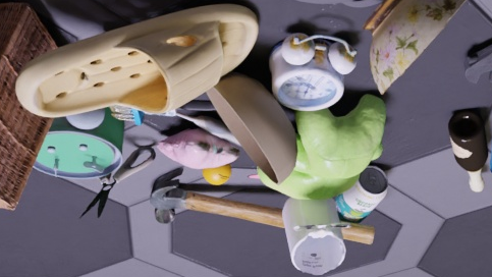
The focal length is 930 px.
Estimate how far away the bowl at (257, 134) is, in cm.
109.1
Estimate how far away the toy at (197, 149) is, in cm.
121.4
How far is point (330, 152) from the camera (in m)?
1.141
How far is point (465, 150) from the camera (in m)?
1.238
